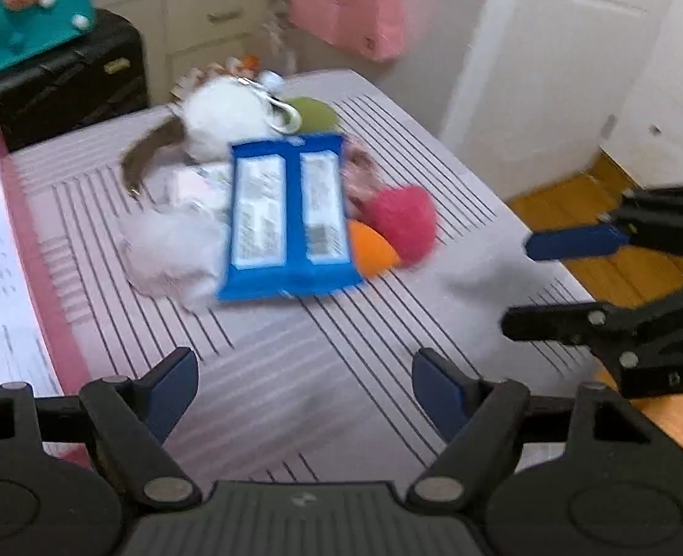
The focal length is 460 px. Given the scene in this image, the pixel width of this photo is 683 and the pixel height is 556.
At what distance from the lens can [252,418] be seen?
25.1cm

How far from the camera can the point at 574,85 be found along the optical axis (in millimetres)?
1069

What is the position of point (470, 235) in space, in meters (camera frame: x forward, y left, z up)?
(0.370, -0.106, 0.034)

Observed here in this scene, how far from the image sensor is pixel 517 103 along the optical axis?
3.244 ft

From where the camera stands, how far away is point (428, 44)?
833mm

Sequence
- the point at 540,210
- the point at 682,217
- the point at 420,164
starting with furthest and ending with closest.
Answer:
the point at 540,210 → the point at 420,164 → the point at 682,217

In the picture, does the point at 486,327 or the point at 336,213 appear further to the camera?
the point at 486,327

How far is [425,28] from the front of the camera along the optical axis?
0.817 metres

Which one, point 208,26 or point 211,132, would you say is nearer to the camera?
point 211,132

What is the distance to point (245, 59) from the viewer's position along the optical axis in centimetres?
120.0

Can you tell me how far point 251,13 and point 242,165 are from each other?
3.455ft

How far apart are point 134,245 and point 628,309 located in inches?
10.01

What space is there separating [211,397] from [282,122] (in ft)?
0.698

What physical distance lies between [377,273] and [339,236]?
43 mm

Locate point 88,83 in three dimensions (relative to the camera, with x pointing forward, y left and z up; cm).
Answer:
(72.1, 47.3, 36.5)

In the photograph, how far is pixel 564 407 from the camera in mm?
92

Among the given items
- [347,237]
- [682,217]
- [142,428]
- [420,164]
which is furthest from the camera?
[420,164]

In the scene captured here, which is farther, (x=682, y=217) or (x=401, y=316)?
(x=401, y=316)

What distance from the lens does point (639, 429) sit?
7.2 cm

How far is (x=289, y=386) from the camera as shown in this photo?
26.6 cm

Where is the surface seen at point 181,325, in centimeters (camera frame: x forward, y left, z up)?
(27.6, 9.9, -3.1)

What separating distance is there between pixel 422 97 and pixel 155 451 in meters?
0.971

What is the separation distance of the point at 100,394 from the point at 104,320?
0.203 meters
